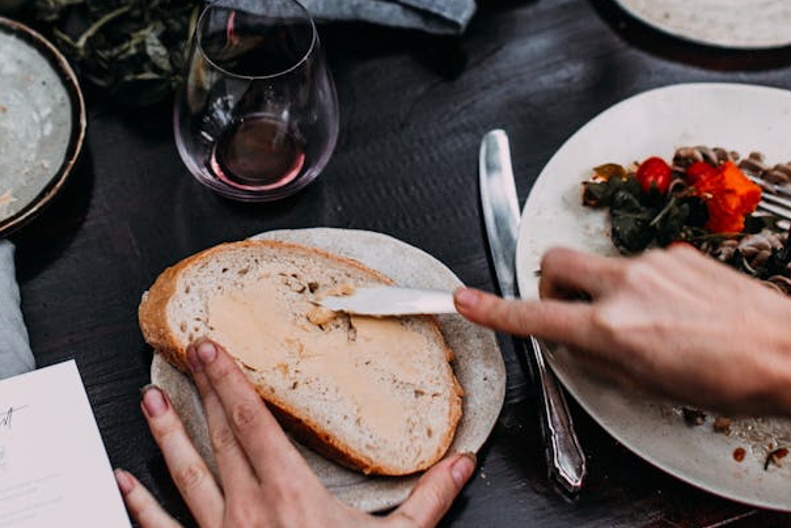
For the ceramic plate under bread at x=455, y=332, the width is 16.7cm.
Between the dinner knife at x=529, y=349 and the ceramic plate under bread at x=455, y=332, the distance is 3.9cm.
